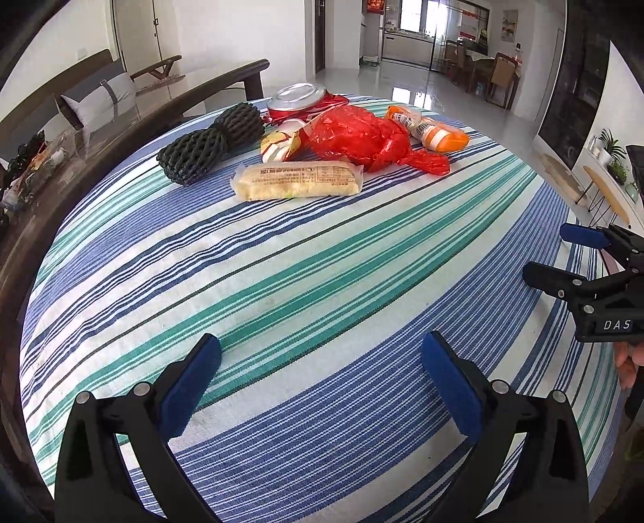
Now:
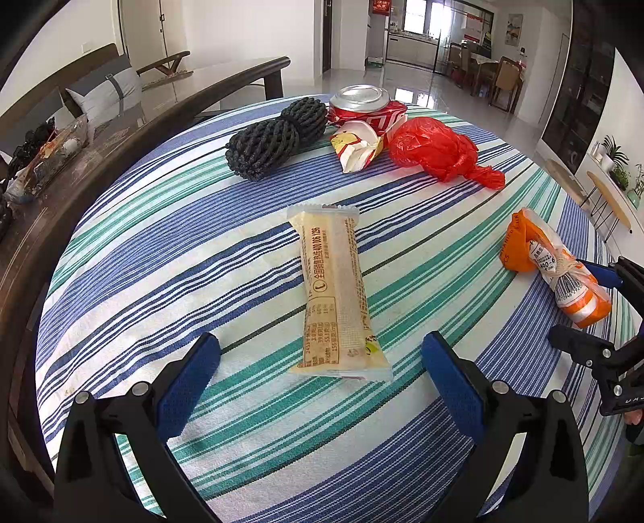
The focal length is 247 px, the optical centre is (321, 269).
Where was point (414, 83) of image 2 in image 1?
[411, 81]
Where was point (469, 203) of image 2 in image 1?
[397, 191]
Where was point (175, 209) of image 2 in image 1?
[126, 214]
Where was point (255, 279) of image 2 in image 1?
[163, 272]
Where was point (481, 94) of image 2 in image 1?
[478, 91]
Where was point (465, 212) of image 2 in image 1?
[388, 200]
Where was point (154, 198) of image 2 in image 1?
[114, 205]
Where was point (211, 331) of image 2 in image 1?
[127, 313]
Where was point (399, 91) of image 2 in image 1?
[396, 90]
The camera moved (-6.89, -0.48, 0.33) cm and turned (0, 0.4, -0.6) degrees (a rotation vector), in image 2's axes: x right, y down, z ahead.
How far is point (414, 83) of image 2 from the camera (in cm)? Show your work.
Match in image 1: (411, 81)
Lens distortion: too large to triangulate
Estimated depth ~ 251.6 cm
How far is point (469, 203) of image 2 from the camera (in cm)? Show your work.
Match in image 1: (397, 191)
Lens distortion: too large to triangulate
Estimated depth ~ 18.2 cm
